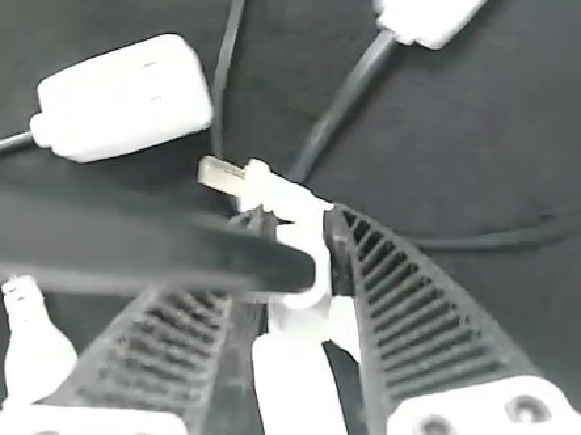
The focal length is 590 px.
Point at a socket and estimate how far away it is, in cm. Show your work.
Pixel: (123, 97)
Endpoints: (29, 132), (202, 75)
Size in pixels = √((202 - 29)² + (132 - 75)²) = 182 px
Real size ≈ 6.0 cm
Depth = focal length × real size / size in pixels = 590 × 6.0 / 182 = 19.5 cm
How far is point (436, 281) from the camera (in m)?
0.102
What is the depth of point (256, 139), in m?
0.216
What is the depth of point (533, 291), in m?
0.210
